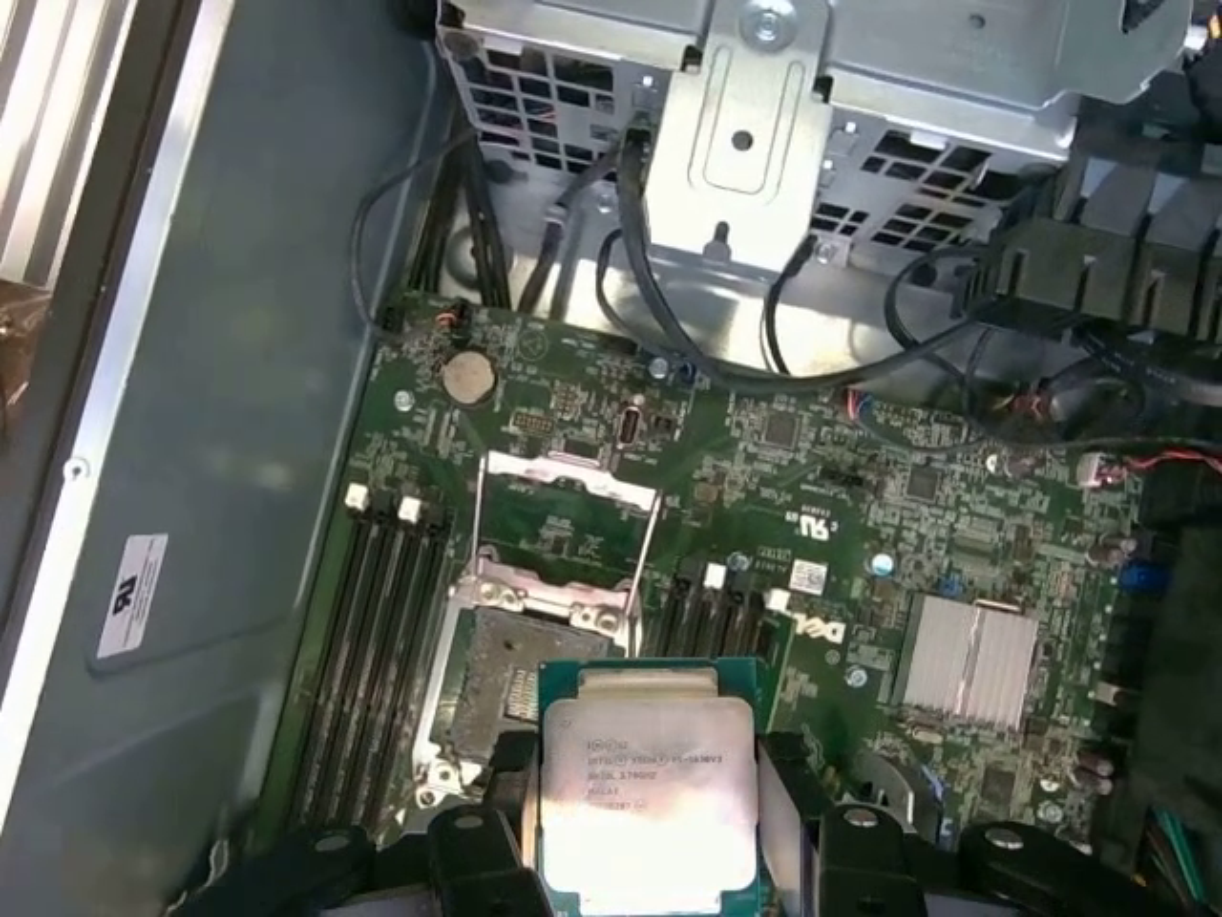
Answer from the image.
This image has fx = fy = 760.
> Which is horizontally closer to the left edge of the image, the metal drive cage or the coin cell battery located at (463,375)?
The coin cell battery.
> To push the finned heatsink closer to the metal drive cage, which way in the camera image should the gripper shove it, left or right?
Left.
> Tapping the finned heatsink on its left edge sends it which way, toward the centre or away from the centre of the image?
Away from the centre.
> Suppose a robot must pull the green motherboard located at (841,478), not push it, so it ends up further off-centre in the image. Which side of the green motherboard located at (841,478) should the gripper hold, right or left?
Right.
